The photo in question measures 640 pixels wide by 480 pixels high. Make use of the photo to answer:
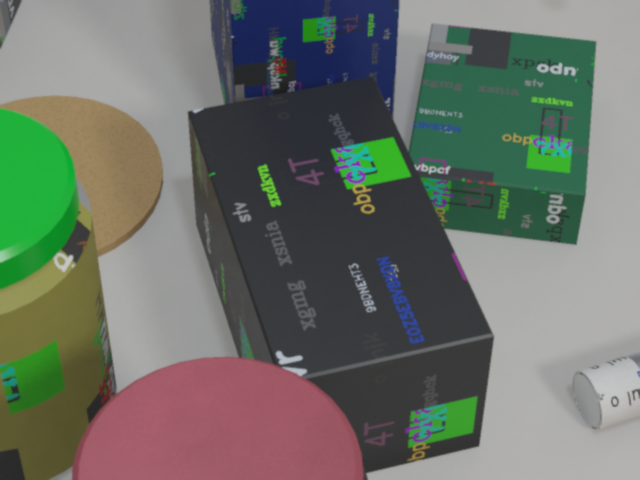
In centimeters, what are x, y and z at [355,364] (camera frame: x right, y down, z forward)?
(1.1, 3.9, 49.2)

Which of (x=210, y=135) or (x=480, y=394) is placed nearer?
(x=480, y=394)

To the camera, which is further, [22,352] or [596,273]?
[596,273]

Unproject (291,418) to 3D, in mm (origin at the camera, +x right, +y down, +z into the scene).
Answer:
(-8, 47, 423)

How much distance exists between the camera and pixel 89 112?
65.3 centimetres

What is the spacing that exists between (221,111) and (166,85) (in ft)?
0.349

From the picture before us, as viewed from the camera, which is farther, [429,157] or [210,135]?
[429,157]

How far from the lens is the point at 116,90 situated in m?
0.668

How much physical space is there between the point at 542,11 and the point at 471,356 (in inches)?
9.75

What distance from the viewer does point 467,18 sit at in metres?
0.701

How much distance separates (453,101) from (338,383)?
0.548ft

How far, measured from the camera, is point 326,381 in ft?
1.619

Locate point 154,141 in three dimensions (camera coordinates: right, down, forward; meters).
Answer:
(-0.067, -0.040, 0.641)

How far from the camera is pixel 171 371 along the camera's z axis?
434 mm

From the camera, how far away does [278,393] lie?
0.429 meters

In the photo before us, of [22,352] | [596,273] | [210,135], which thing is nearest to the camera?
[22,352]

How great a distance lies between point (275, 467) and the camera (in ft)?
1.353

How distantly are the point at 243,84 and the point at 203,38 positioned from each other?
0.101m

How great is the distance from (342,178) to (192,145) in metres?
0.063

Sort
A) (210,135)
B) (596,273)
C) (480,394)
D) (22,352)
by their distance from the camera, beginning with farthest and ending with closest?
1. (596,273)
2. (210,135)
3. (480,394)
4. (22,352)

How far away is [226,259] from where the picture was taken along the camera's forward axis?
21.64 inches

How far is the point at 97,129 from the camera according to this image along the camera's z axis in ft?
2.119

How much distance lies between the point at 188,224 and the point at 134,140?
4.9cm
